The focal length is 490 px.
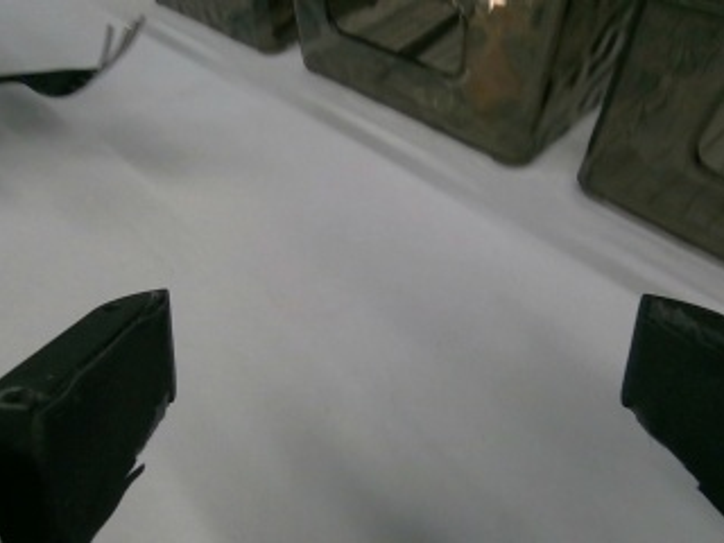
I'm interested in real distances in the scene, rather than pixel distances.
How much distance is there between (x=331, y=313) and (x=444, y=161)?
3.62 inches

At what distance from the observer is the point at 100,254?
0.21 metres

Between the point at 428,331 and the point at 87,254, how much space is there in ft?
0.49

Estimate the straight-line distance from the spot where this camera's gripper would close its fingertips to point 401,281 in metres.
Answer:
0.07

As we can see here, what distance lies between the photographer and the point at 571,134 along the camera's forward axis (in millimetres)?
226

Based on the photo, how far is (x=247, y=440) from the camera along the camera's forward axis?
15.1 cm

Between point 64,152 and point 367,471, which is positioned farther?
point 64,152

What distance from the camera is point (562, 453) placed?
0.14 m

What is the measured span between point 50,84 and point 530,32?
239 millimetres

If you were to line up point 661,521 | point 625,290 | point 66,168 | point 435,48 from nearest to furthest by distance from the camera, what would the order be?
1. point 661,521
2. point 625,290
3. point 66,168
4. point 435,48

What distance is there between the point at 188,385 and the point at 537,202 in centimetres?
15.0

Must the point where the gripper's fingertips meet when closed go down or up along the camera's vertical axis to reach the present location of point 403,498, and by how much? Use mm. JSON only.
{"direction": "down", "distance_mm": 57}

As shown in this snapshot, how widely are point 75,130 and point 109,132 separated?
22 millimetres

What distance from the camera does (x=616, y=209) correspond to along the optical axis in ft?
0.64

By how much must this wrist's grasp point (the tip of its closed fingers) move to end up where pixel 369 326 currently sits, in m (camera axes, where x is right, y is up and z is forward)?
(-0.003, -0.013, 0.060)

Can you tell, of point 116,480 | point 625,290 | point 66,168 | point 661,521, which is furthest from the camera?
point 66,168

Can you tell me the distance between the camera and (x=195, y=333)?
17.7 cm

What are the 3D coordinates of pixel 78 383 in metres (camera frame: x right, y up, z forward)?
(-0.035, -0.014, 0.060)

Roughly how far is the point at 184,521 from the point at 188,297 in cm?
8.1

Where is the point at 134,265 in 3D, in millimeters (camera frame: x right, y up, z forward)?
(-94, 2, 201)

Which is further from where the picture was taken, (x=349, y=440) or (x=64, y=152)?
(x=64, y=152)

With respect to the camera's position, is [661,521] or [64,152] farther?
[64,152]

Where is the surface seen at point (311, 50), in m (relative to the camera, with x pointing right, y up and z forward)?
(-0.028, 0.121, 0.269)

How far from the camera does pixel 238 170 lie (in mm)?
233

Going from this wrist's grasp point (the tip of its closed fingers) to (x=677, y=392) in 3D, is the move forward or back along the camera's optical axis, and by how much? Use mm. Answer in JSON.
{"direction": "back", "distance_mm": 32}

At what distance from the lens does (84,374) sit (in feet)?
0.20

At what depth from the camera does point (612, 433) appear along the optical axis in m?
0.14
